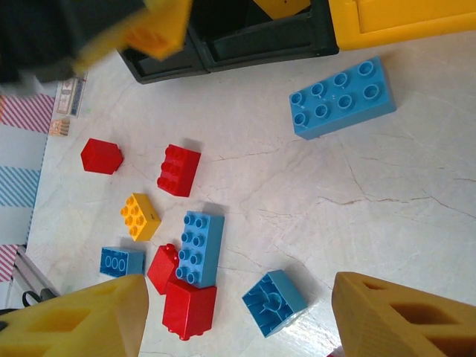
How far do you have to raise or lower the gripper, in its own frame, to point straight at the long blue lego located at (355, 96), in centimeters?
3.9 centimeters up
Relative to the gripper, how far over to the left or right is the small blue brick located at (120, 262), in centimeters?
13.4 centimeters to the left
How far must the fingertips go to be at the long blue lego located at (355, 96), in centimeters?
14.7 centimeters
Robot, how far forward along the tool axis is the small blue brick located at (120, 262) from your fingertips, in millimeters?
190 millimeters
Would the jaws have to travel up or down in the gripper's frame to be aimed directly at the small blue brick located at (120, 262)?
down
